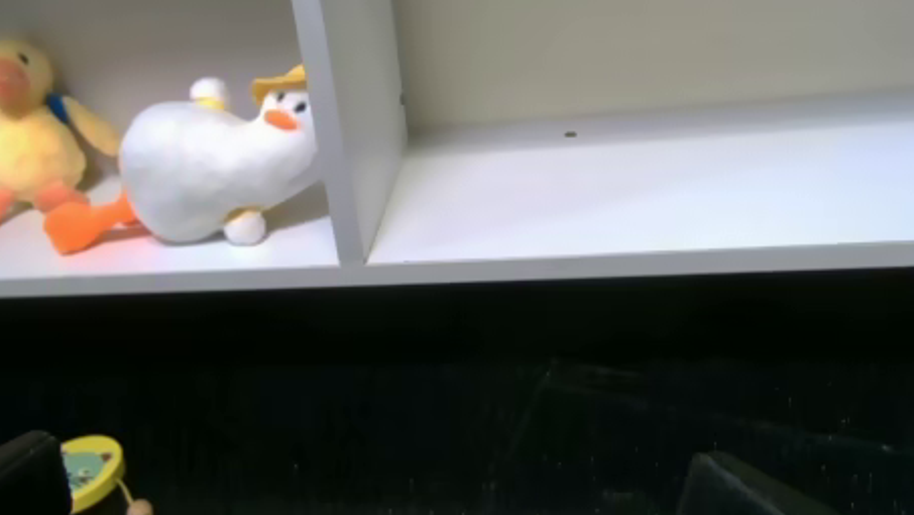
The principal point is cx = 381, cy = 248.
Query: What is the position of the little yellow drum rattle in millimetres, measured from the camera along the axes x right, y down, z forward?
Result: (-152, 107, 344)
Query: Tell me the x, y, z offset in millimetres from the gripper's fingertips to the yellow plush duck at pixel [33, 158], along camera axes x right, y down, z forward.
Result: (-230, -90, 334)
